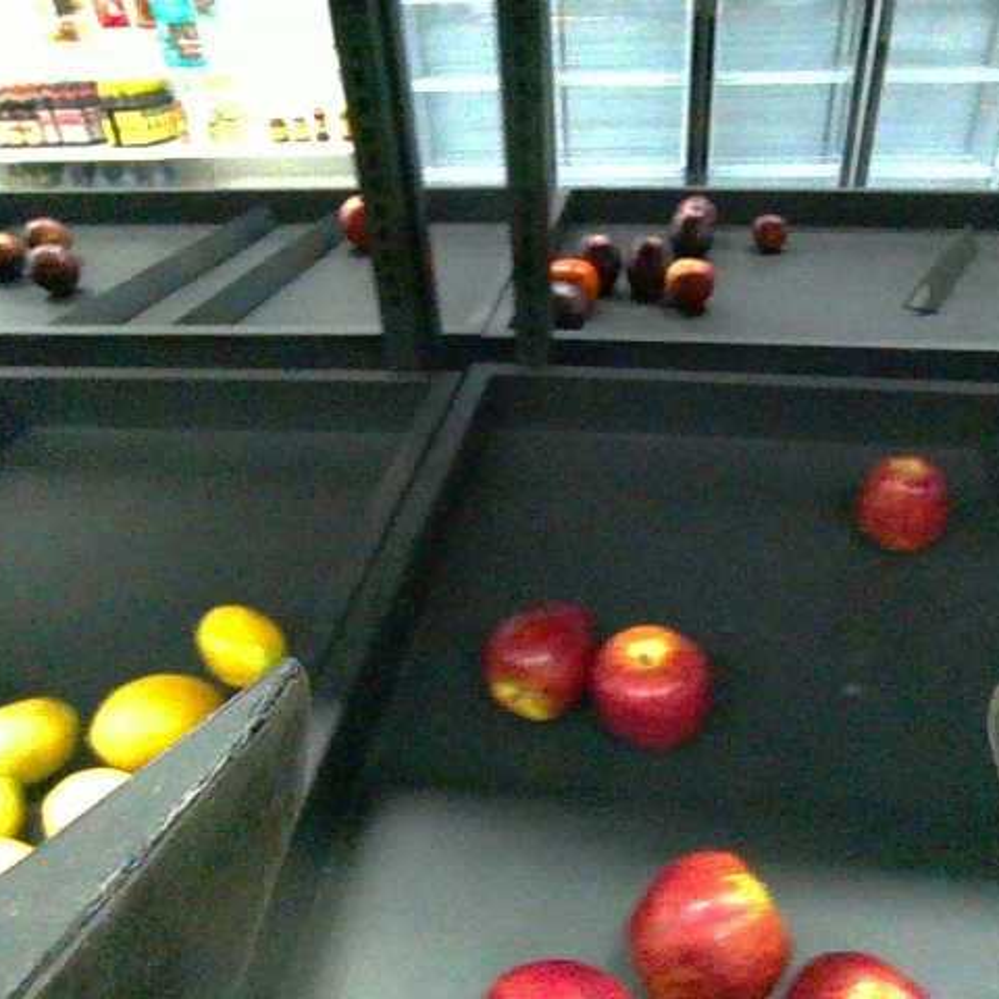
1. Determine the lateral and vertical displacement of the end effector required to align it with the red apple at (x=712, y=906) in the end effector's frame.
2.4 in to the right / 12.9 in down
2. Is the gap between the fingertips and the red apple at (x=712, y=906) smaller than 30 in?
yes
